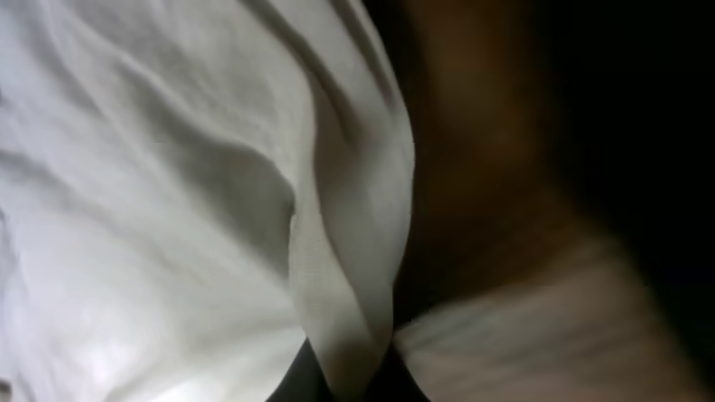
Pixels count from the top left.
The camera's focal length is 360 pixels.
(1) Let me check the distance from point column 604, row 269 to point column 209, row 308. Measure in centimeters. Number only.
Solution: 11.9
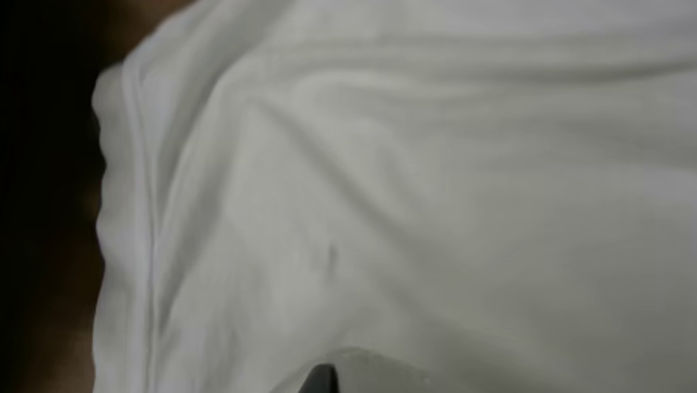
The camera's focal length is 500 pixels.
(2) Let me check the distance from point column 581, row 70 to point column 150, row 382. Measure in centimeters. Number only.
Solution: 19.0
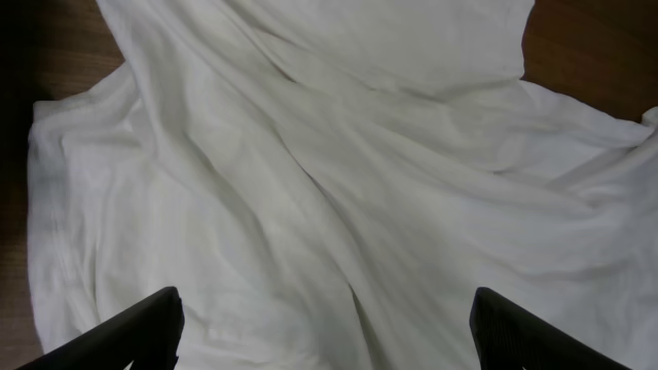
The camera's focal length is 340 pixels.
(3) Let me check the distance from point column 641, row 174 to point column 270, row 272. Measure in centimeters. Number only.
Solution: 41.4
